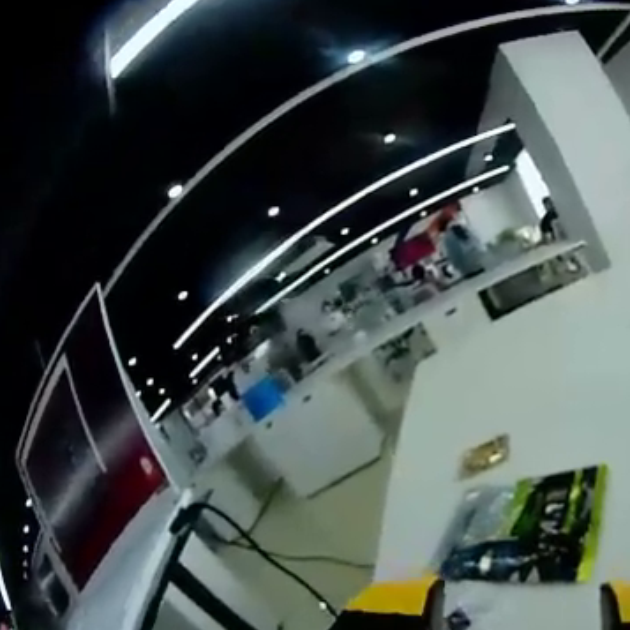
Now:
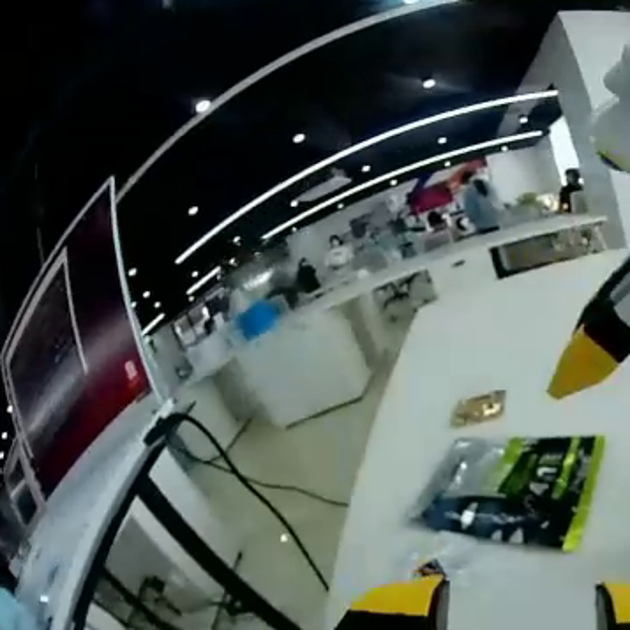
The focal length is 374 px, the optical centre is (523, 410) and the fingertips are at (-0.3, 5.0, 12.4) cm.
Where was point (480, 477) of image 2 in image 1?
[493, 523]
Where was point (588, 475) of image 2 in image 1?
[594, 505]
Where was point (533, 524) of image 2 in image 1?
[547, 560]
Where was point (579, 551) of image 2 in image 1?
[592, 580]
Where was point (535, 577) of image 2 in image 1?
[551, 612]
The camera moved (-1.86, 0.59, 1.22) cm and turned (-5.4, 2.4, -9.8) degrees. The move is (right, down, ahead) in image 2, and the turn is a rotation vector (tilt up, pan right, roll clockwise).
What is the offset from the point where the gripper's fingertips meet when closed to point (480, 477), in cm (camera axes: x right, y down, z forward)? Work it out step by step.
In image 1: (493, 523)
Lens distortion: too large to triangulate
Estimated depth: about 33.0 cm
Right of the camera = (x - centre x) * depth / focal length = (480 - 523) * 33.0 / 374 = -3.8 cm
Down from the camera = (y - centre y) * depth / focal length = (477 - 410) * 33.0 / 374 = 5.9 cm
Offset = (right, down, depth) - fingertips = (-3.8, 5.9, 33.0) - (-0.3, 5.0, 12.4) = (-3.5, 0.9, 20.6) cm
Between the fingers? no
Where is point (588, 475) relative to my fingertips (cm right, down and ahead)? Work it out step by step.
In image 1: (594, 505)
Lens distortion: small
With the camera's turn undone = (594, 505) rotated by (5.4, -2.4, 9.8) degrees = (563, 477)
Shift in x = 563 - 588 = -25 px
Pixels from centre = 563 - 523 = 40 px
Depth = (focal length * move right - pixels from centre * move ahead) / shift = (374 * (-1.86) - 40 * 1.22) / (-25) = (-695.64 - 48.8) / (-25) = -744.44 / (-25) = 29.8 cm
Right of the camera: about 5.3 cm
Down from the camera: about 5.3 cm
Offset = (right, down, depth) - fingertips = (5.3, 5.3, 29.8) - (-0.3, 5.0, 12.4) = (5.6, 0.3, 17.4) cm
Between the fingers? no
